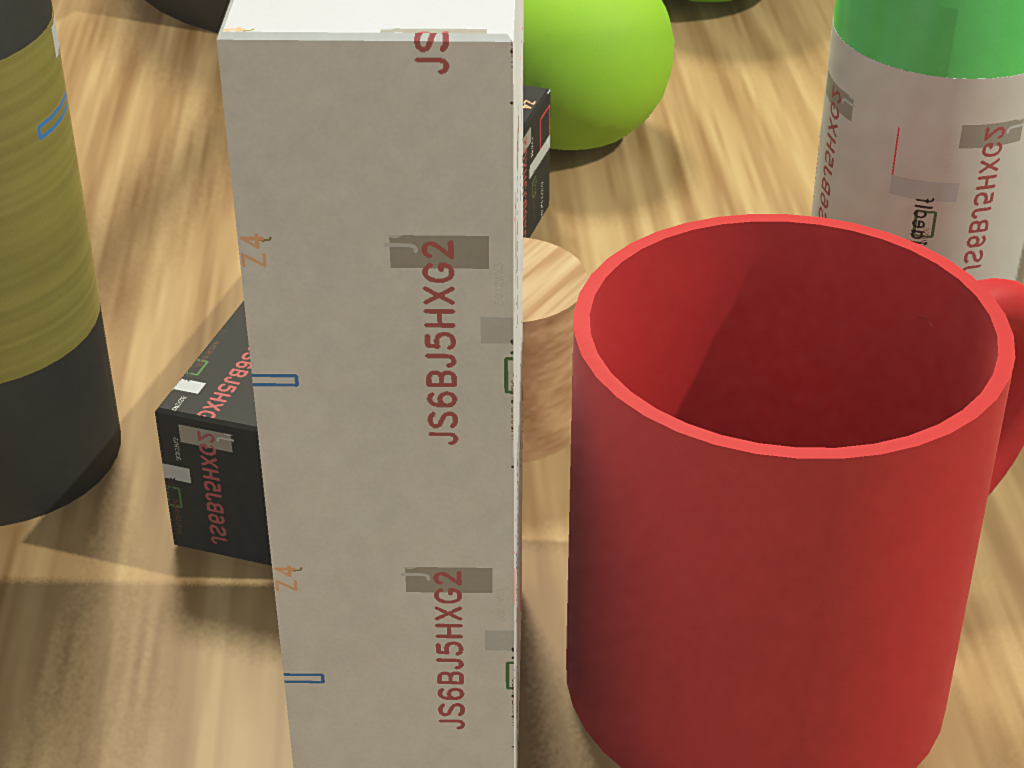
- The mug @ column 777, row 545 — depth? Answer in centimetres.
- 31.3cm
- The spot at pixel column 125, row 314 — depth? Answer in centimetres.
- 50.0cm
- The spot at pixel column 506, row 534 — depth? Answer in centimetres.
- 28.5cm
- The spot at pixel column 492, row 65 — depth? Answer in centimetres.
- 23.8cm
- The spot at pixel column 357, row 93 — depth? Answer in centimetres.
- 24.0cm
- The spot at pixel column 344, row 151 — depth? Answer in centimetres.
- 24.6cm
